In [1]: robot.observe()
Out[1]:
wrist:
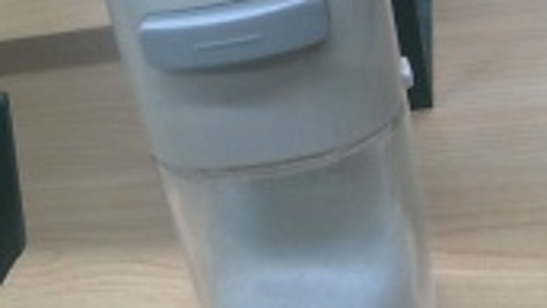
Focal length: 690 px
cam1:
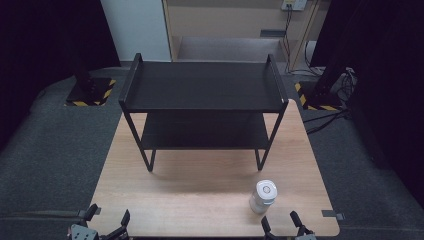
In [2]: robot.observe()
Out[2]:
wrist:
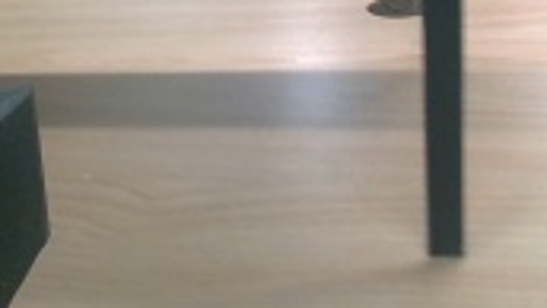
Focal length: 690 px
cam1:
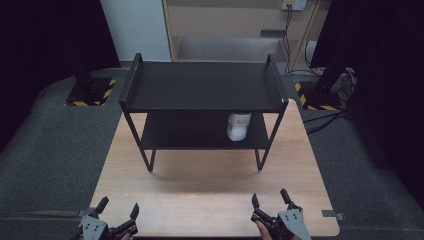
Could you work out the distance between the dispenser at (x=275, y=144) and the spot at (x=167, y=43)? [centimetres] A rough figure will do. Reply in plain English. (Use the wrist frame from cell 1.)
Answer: Going straight from the dispenser at (x=275, y=144) to the spot at (x=167, y=43) covers 3 centimetres.
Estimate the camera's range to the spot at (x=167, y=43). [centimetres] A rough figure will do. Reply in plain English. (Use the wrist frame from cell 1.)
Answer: The camera is separated from the spot at (x=167, y=43) by 13 centimetres.
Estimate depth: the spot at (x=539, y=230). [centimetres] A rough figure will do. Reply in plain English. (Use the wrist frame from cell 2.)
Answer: The spot at (x=539, y=230) lies at roughly 28 centimetres from the camera.
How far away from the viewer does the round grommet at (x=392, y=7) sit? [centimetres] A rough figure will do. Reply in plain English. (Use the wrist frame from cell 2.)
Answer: The round grommet at (x=392, y=7) has a depth from the camera of 56 centimetres.
